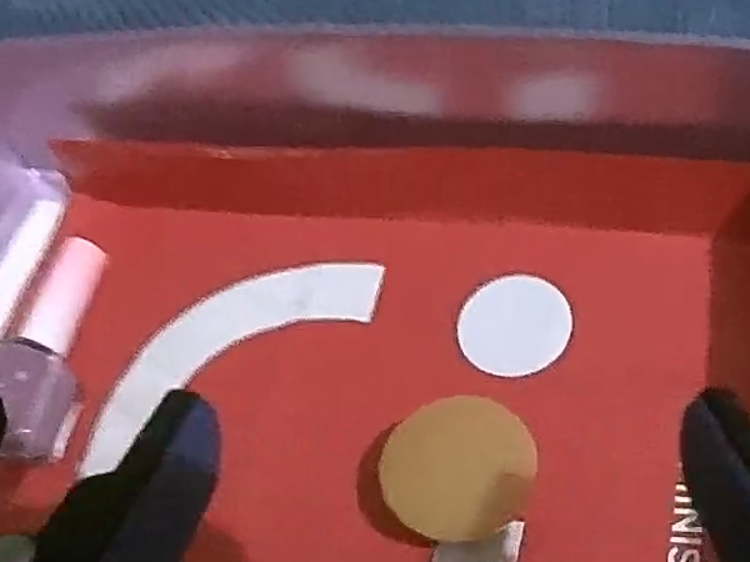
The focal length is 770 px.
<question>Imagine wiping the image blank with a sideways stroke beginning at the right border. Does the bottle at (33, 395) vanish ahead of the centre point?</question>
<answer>No.</answer>
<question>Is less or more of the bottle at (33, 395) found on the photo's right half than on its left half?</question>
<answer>Less.</answer>
